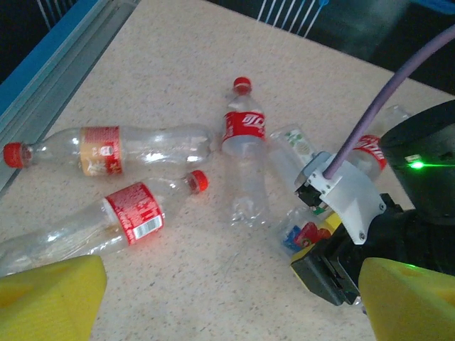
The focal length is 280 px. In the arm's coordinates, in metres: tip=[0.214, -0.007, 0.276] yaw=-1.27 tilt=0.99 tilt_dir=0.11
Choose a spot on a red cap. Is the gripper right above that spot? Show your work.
Red cap: pixel (242, 83)
Spot straight below the gripper: (171, 304)
Error right in the image ≈ 0.079 m
Error up in the image ≈ 0.322 m
Image right, in the arm's axes = (cos(yaw), sin(yaw)) = (cos(-1.27), sin(-1.27)) = (0.296, -0.955)
Image up, in the arm's axes = (-sin(yaw), cos(yaw)) = (0.955, 0.296)
Move = error right × image right + error up × image up = 0.079 × (0.296, -0.955) + 0.322 × (0.955, 0.296) = (0.331, 0.020) m
Goal = tip + move = (0.214, -0.007) + (0.331, 0.020) = (0.545, 0.013) m
Length of the move = √(0.331² + 0.020²) = 0.332 m
Lined up (within 0.02 m)? 0.332 ≥ 0.02, so no
